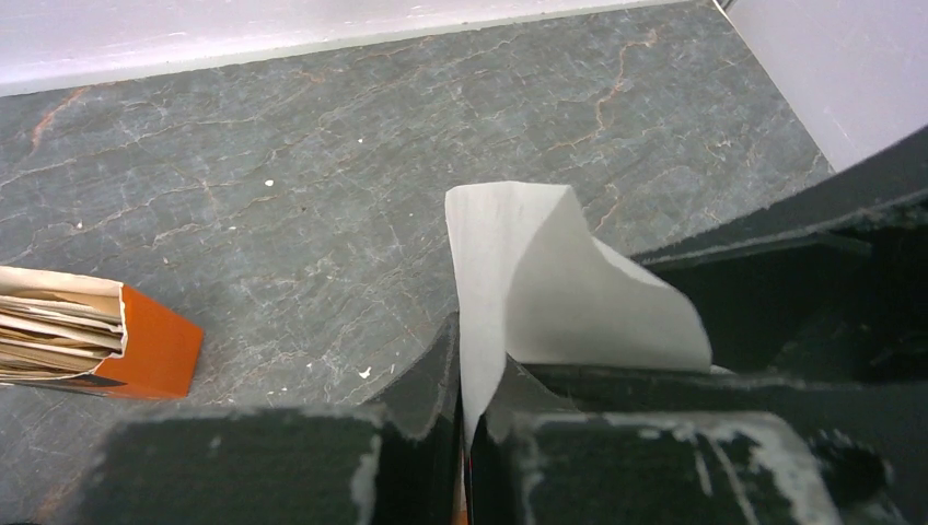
sideways offset of the orange box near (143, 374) from fingertips: Left by 0.21 metres
the orange box forward separation from the gripper tips along the approach axis: 0.06 metres
